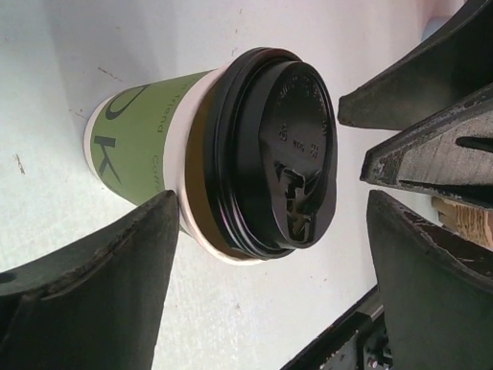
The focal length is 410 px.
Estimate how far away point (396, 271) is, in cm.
11.1
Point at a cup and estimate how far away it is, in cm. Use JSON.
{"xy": [219, 134], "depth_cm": 14.1}
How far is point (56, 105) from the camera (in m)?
0.214
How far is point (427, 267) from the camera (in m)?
0.088
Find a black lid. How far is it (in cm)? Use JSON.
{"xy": [269, 144], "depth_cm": 14.8}
